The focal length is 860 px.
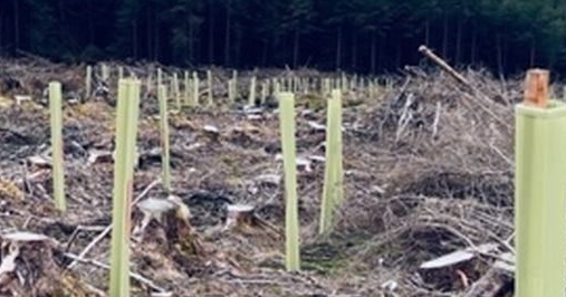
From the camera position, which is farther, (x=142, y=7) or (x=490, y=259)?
(x=142, y=7)

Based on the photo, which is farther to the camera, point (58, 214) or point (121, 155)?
point (58, 214)

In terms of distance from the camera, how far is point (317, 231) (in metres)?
7.96

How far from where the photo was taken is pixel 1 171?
9.62m

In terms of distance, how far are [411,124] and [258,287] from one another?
7.64 m

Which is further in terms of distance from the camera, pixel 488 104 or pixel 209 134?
pixel 209 134

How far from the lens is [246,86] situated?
31.1m

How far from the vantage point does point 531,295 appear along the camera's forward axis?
7.57ft

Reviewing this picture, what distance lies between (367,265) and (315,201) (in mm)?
2516

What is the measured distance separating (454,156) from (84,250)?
382 cm

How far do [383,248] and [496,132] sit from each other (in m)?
2.28

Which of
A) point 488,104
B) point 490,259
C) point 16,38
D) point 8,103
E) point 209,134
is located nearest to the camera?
point 490,259

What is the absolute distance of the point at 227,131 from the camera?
1544 centimetres

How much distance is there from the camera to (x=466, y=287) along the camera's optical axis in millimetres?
5873

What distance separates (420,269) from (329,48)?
35.0 meters

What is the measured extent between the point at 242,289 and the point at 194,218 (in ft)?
9.09

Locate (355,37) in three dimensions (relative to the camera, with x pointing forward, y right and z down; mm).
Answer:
(40945, 3336, -5218)

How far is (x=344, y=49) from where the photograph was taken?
41.2 m

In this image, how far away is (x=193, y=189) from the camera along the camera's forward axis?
10019mm

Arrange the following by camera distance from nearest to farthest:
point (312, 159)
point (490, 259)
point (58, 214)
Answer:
point (490, 259) → point (58, 214) → point (312, 159)

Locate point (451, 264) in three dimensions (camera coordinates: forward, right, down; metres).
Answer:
(6.13, 1.12, 0.78)

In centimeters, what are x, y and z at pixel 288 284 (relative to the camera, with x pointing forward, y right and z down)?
(625, 3, 96)

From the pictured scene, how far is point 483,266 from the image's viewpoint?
20.1 ft
